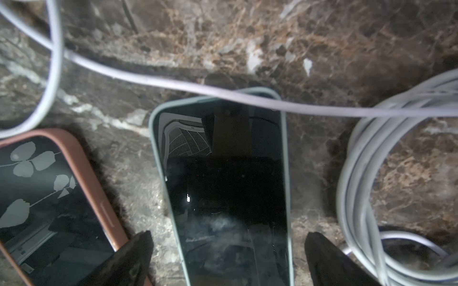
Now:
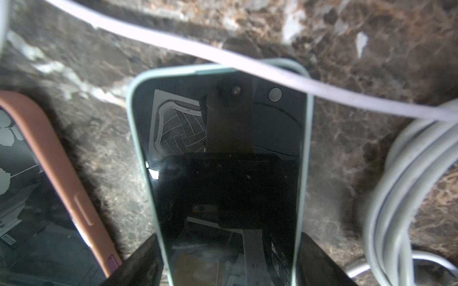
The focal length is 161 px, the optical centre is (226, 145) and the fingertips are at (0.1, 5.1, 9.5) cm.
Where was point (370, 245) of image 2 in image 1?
[344, 225]
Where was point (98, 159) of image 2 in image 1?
[117, 173]
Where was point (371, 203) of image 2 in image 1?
[338, 189]
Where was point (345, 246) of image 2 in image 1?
[328, 232]
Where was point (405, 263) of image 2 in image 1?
[374, 237]
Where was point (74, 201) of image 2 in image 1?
[100, 207]
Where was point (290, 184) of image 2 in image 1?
[276, 179]
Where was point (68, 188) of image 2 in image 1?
[96, 197]
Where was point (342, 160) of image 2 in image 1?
[310, 155]
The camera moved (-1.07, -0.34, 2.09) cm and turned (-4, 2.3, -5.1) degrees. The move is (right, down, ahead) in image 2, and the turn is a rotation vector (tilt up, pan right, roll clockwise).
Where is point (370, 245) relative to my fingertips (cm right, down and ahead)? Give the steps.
Match in image 1: (344, 225)
Lens distortion: small
Corrected for the turn = (344, 225) rotated by (4, -2.3, 5.1) degrees = (324, 219)
Shift in x = 324 - 370 = -46 px
Pixels from centre = 324 - 226 = 98 px
Depth = (focal length * move right - pixels from centre * move ahead) / shift = (161 * (-1.07) - 98 * 2.09) / (-46) = (-172.27 - 204.82) / (-46) = -377.09 / (-46) = 8.2 cm
Right of the camera ≈ 7.4 cm
Down from the camera ≈ 4.7 cm
From the fingertips = (right, down, depth) - fingertips = (7.4, 4.7, 8.2) - (0.1, 5.1, 9.5) = (7.3, -0.4, -1.3) cm
Between the fingers? no
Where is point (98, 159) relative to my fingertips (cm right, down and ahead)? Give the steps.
Match in image 1: (117, 173)
Lens distortion: small
Corrected for the turn = (117, 173) rotated by (4, -2.3, 5.1) degrees = (107, 152)
Shift in x = 107 - 98 = 9 px, too small to triangulate
Estimated depth ≈ 8.2 cm
Right of the camera = (x - centre x) * depth / focal length = (98 - 226) * 8.2 / 161 = -6.5 cm
Down from the camera = (y - centre y) * depth / focal length = (159 - 145) * 8.2 / 161 = 0.7 cm
From the fingertips = (right, down, depth) - fingertips = (-6.5, 0.7, 8.2) - (0.1, 5.1, 9.5) = (-6.6, -4.4, -1.3) cm
Between the fingers? no
